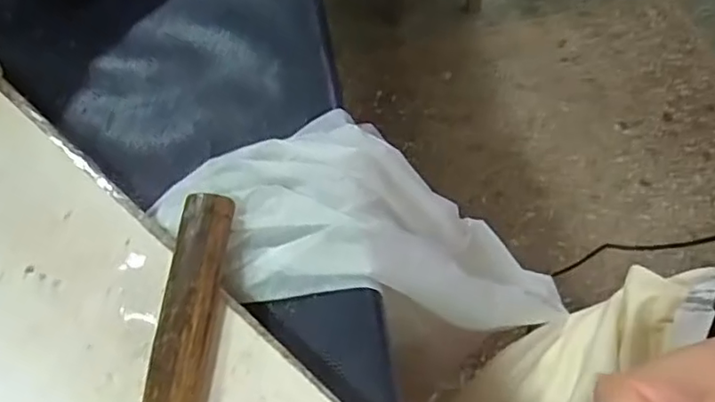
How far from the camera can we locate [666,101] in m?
1.23

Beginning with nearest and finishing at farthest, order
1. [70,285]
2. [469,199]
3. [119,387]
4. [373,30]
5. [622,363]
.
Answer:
1. [119,387]
2. [70,285]
3. [622,363]
4. [469,199]
5. [373,30]

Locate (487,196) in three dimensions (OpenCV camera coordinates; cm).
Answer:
(23.7, -0.7, 115.1)

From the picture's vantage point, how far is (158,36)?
0.41 meters

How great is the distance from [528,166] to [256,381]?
99.9 cm

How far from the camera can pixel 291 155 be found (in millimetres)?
340

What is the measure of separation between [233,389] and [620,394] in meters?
0.16

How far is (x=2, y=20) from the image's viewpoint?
429mm

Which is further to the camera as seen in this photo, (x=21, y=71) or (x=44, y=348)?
(x=21, y=71)

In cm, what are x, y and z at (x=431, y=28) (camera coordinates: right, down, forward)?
(17.1, -39.7, 146.0)

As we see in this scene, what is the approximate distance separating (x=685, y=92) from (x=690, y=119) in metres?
0.06

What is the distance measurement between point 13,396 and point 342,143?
7.95 inches

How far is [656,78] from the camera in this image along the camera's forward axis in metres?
1.26

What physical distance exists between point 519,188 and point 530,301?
74.5 centimetres

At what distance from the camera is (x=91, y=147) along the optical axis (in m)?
0.38

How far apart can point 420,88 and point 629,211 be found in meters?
0.49

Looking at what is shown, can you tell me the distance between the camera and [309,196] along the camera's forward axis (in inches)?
12.99

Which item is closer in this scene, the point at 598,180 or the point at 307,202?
the point at 307,202

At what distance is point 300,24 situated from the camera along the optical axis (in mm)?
423

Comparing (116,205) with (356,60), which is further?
(356,60)

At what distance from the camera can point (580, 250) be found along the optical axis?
1.10 metres

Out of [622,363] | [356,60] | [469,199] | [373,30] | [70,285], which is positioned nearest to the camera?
[70,285]

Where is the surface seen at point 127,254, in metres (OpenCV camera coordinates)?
(-0.115, 0.027, 0.317)
